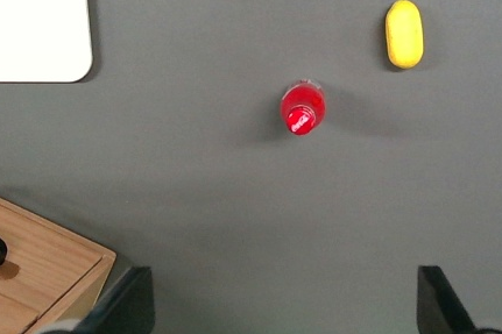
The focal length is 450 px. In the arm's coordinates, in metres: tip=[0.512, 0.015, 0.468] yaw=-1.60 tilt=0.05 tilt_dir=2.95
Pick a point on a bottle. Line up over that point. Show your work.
Bottle: pixel (304, 102)
Where the gripper would land: (302, 117)
Offset right in the picture ≈ 0.002 m
Offset up in the picture ≈ 0.011 m
Picture right, in the arm's axes = (cos(yaw), sin(yaw)) = (cos(-1.60), sin(-1.60)) = (-0.029, -1.000)
Picture up, in the arm's axes = (-sin(yaw), cos(yaw)) = (1.000, -0.029)
Move = offset right × picture right + offset up × picture up = 0.002 × (-0.029, -1.000) + 0.011 × (1.000, -0.029) = (0.011, -0.002) m
Goal = tip + move = (0.512, 0.015) + (0.011, -0.002) = (0.523, 0.013) m
Distance to move = √(0.011² + (-0.002)²) = 0.011 m
Lined up to begin with (within 0.02 m)? 0.011 < 0.02, so yes
